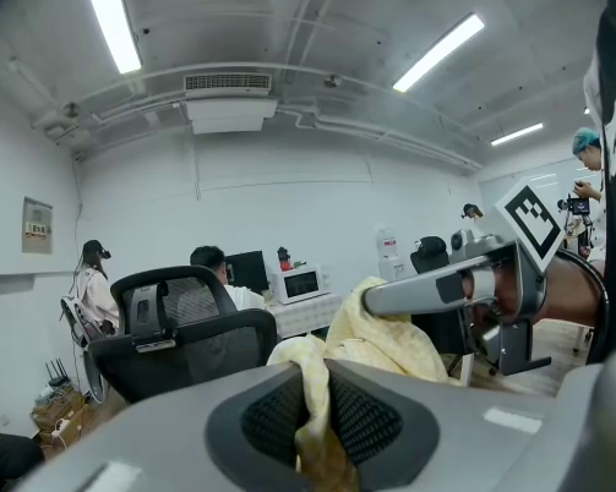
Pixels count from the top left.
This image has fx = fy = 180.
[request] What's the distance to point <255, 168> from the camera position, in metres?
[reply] ~2.408 m
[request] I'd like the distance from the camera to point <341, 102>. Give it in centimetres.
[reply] ~254.5 cm
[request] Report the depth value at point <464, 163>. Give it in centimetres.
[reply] ~359.3 cm
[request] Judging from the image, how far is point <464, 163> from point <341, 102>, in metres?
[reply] ~3.493 m
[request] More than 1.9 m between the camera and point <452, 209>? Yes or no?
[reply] yes
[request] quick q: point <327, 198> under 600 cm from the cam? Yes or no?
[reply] yes
